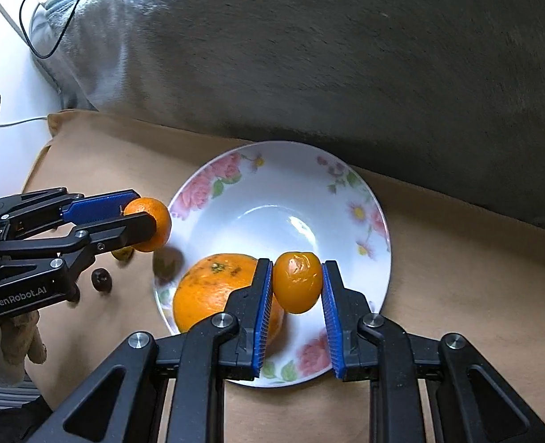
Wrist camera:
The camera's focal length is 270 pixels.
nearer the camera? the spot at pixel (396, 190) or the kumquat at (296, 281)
the kumquat at (296, 281)

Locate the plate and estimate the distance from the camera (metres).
(256, 167), 0.210 m

